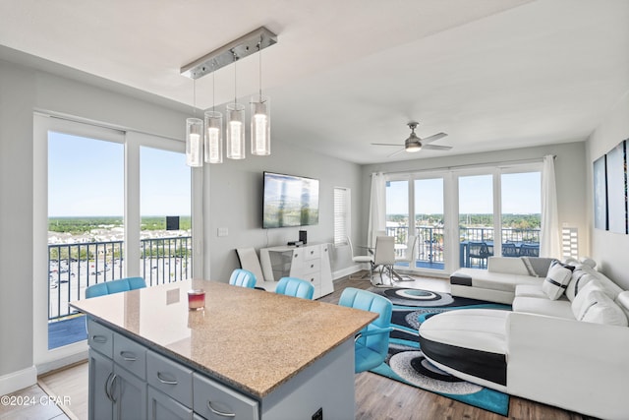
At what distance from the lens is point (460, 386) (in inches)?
95.0

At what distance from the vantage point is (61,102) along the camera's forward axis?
2.68 metres

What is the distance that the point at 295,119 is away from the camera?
3936mm

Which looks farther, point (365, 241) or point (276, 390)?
point (365, 241)

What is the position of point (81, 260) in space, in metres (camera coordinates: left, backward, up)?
(2.43, -3.16, -0.52)

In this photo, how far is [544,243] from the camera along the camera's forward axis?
5281 mm

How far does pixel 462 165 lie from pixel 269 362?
20.4 feet

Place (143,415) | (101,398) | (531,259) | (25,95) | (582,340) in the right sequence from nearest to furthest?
(143,415) < (101,398) < (582,340) < (25,95) < (531,259)

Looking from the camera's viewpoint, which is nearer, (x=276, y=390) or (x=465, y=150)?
(x=276, y=390)

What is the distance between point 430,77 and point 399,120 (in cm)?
123

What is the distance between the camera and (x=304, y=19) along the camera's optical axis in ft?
4.54

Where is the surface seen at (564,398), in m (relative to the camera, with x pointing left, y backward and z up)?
(-1.72, -2.09, -1.30)

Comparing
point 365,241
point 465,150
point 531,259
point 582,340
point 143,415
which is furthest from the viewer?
point 365,241

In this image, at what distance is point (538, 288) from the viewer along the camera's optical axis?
152 inches

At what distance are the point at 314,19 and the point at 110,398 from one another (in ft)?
7.08

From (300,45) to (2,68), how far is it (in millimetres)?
2494

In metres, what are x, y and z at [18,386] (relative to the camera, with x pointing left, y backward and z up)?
(2.34, -2.39, -1.39)

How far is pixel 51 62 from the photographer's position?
2383 mm

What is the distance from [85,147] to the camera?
297 centimetres

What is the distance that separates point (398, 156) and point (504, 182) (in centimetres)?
209

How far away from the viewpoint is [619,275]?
10.6 ft

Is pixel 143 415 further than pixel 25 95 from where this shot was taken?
No

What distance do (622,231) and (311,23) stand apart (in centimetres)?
375
